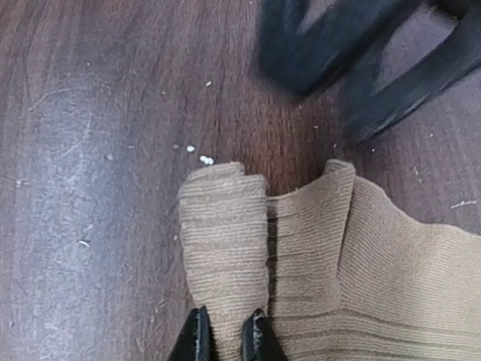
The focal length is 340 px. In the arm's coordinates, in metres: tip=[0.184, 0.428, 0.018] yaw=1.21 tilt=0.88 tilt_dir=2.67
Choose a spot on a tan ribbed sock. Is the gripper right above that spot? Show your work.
Tan ribbed sock: at (383, 297)
Where the gripper would land: (223, 321)
Offset right in the image: about 0.060 m
Offset up in the image: about 0.003 m
Image right, in the arm's axes = (cos(yaw), sin(yaw)) = (cos(1.21), sin(1.21)) = (0.353, 0.936)
Image up, in the arm's axes = (-sin(yaw), cos(yaw)) = (-0.936, 0.353)
Move = offset right * image right + offset up * image up = 0.060 * (0.353, 0.936) + 0.003 * (-0.936, 0.353) = (0.018, 0.057) m
Target = tip + move = (0.184, 0.428) + (0.018, 0.057) = (0.202, 0.485) m
Distance to move = sqrt(0.018^2 + 0.057^2) = 0.060 m
Lined up (within 0.02 m)? 0.060 >= 0.02, so no
